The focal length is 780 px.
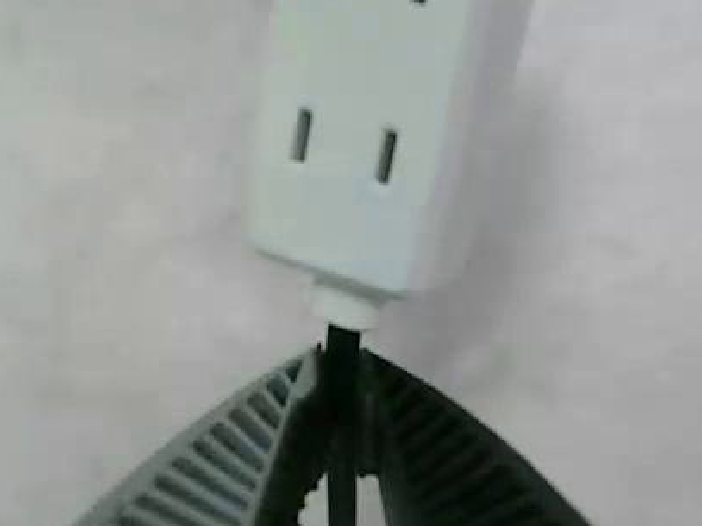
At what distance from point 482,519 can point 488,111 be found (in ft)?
0.204

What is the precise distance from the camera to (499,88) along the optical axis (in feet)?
0.403

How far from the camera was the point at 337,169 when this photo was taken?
0.409 feet

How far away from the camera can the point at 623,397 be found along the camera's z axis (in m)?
0.143

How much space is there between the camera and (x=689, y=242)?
5.23 inches

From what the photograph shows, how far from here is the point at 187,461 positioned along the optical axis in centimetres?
13.2

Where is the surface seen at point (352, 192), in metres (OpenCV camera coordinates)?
(0.000, -0.011, 0.125)

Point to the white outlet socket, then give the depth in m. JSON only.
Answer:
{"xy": [380, 97], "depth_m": 0.119}

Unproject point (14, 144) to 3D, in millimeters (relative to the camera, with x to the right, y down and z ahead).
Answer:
(-61, -22, 142)

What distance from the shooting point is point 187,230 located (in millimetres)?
142

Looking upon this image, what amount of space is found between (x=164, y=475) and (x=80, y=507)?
0.164ft

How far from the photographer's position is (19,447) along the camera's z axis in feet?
0.540

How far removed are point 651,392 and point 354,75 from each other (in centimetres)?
7.8

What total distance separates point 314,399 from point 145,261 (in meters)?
0.041

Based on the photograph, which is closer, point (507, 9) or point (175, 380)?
point (507, 9)

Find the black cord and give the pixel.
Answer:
(340, 511)

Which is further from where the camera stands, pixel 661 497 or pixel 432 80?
pixel 661 497

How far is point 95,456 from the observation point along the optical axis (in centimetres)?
16.2

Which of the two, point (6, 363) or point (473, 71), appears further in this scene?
point (6, 363)
